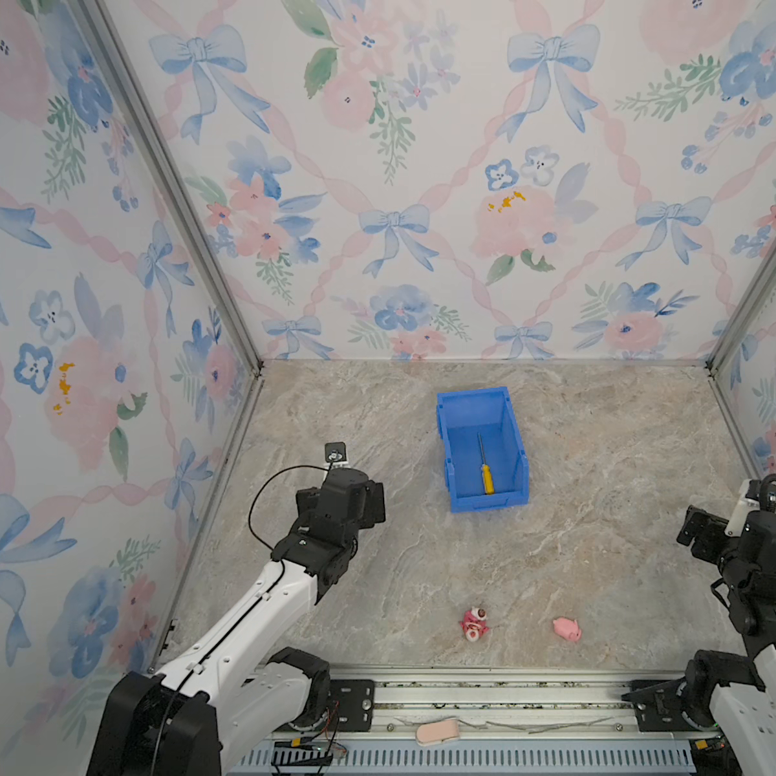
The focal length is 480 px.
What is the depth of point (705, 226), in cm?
97.6
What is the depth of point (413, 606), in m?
0.855
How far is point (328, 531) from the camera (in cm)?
64.4
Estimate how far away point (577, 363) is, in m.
1.234
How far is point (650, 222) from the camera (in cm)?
97.6
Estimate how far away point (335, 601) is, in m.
0.863
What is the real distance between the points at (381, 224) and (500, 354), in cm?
43.5
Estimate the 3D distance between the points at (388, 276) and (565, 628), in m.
0.787
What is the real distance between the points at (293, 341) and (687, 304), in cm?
95.5
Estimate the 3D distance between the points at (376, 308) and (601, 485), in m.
0.648
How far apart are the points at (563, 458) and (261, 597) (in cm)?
69.6
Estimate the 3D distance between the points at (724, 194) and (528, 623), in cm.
87.8
